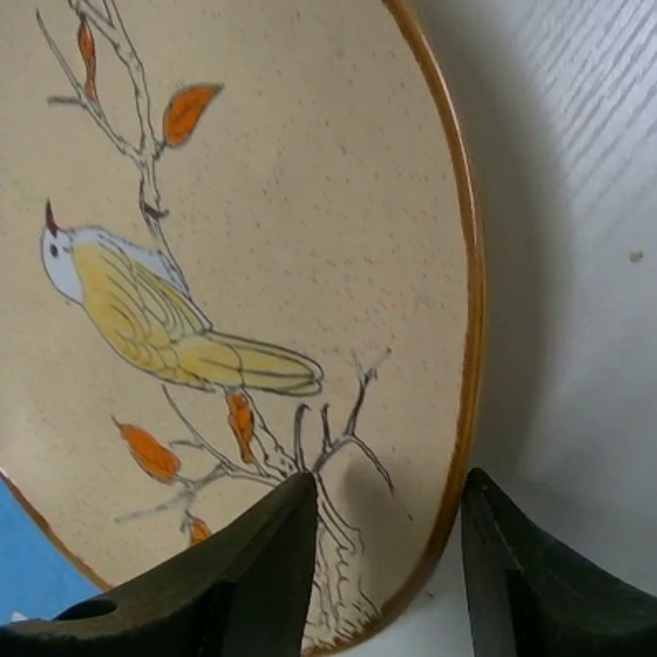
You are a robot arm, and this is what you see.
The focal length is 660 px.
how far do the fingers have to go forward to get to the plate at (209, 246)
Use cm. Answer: 5.3
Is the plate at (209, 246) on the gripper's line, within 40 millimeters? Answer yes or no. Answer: no
